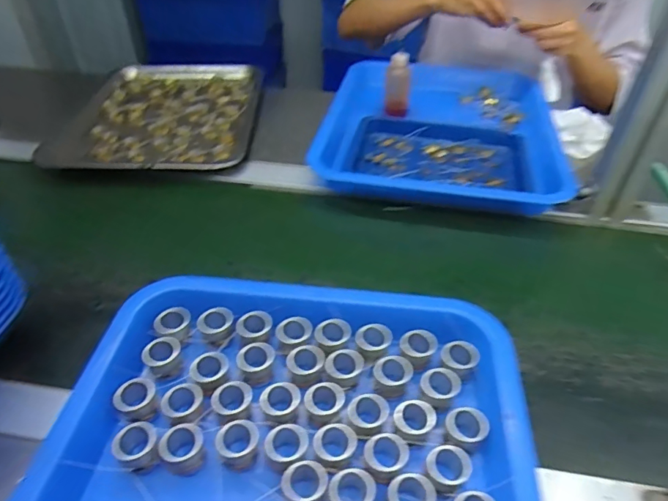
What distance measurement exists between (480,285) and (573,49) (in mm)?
456

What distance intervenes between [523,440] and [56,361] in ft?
1.186

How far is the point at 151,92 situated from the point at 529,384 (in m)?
0.662

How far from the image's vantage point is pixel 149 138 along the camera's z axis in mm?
624

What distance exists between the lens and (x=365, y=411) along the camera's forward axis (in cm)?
32.8

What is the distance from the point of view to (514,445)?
29.2 cm

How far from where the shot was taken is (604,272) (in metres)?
0.471

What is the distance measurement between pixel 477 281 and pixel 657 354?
15.7 cm

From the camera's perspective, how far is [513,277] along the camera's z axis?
460 mm

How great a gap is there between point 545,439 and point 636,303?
0.183 m

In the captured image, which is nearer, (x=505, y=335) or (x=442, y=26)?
(x=505, y=335)

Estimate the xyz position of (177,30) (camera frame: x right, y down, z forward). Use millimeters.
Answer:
(-501, -702, 1564)

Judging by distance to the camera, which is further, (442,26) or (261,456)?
(442,26)

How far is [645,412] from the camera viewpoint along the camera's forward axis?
1.149 ft

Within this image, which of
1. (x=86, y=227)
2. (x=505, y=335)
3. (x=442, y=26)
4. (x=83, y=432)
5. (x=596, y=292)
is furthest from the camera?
(x=442, y=26)

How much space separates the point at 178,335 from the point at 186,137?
341 mm

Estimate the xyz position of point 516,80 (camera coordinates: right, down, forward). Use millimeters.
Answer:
(282, -260, 742)

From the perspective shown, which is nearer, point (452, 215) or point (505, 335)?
point (505, 335)

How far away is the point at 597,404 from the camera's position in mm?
357

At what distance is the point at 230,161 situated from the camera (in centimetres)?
56.7

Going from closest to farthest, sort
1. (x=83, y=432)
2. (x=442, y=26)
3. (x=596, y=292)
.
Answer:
1. (x=83, y=432)
2. (x=596, y=292)
3. (x=442, y=26)

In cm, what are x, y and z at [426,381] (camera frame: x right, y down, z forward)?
(6.6, 9.4, 33.6)

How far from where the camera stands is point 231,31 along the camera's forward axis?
1.601m
